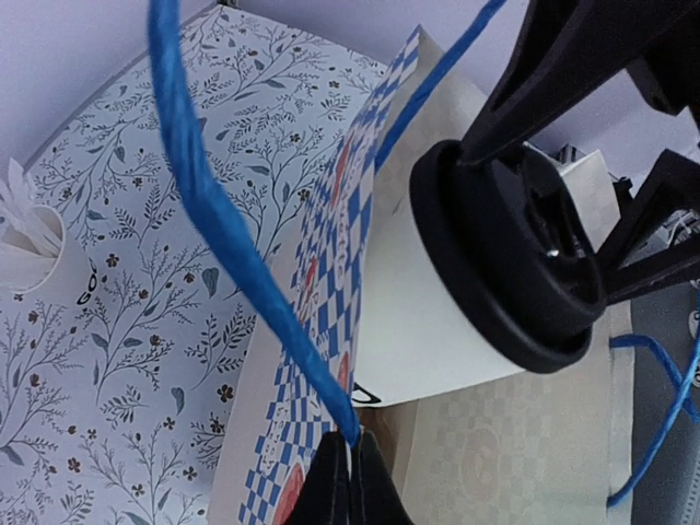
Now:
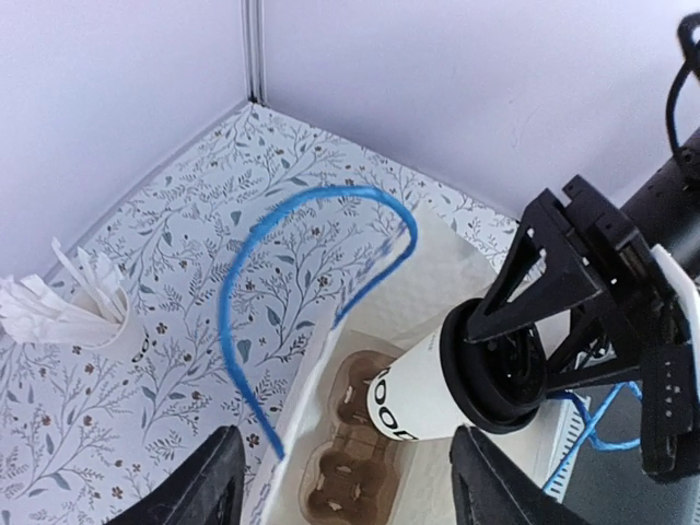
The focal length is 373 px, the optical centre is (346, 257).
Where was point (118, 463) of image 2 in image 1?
[72, 429]
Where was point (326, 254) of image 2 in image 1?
[308, 163]
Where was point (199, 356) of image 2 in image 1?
[157, 291]
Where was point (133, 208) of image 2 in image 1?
[82, 124]
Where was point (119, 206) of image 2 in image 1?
[67, 124]
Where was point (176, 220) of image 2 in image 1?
[131, 132]
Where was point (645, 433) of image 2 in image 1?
on the gripper
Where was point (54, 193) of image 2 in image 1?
out of view
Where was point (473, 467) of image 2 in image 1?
on the gripper
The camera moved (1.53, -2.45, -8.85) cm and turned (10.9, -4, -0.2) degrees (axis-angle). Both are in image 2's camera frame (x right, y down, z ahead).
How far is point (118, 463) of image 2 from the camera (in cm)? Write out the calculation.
In image 1: (72, 429)
Lens distortion: too large to triangulate
Depth ≈ 36.1 cm
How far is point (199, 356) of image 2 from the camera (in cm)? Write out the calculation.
In image 1: (157, 291)
Lens distortion: too large to triangulate
Depth ≈ 45.7 cm
